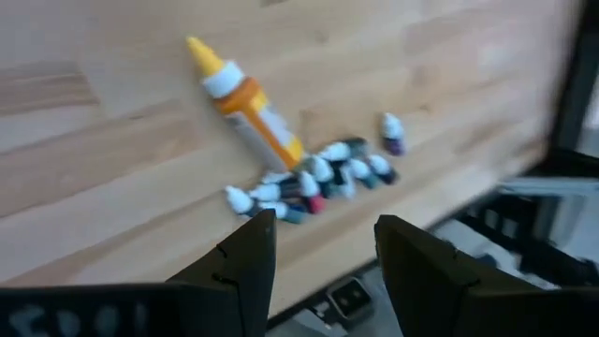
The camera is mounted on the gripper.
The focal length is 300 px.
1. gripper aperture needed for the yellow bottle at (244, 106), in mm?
34mm
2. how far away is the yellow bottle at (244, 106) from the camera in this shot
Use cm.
21.3cm
